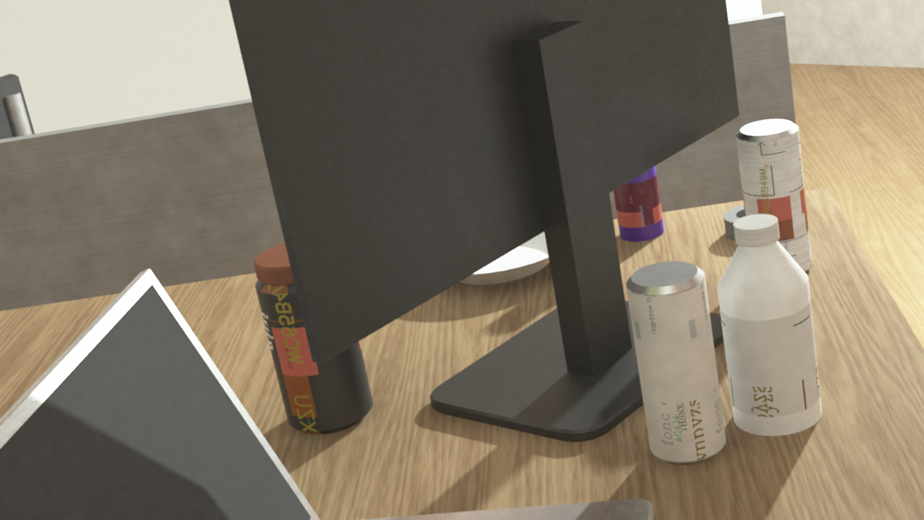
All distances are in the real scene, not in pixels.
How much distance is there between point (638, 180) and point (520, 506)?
1.645ft

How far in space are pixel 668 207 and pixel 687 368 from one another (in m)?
0.83

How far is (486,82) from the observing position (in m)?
1.05

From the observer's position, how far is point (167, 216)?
5.975 ft

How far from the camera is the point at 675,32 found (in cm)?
122.4

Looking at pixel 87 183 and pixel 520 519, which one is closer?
pixel 520 519

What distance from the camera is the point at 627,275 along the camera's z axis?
1.35m

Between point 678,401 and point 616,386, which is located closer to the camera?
point 678,401

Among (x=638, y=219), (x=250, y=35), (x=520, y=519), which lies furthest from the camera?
(x=638, y=219)

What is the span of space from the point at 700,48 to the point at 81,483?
0.70m

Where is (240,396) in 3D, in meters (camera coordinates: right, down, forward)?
(-0.190, 0.117, 1.248)

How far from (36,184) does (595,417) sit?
3.276ft

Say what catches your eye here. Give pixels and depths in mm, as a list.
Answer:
- bottle [768, 334]: 991 mm

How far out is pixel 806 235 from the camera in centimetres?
126.9

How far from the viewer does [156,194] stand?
5.944 feet

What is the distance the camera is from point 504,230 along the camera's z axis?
1.08 m

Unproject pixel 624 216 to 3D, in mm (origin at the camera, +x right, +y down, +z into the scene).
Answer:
(160, -43, 1425)

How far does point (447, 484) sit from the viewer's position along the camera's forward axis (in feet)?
3.40
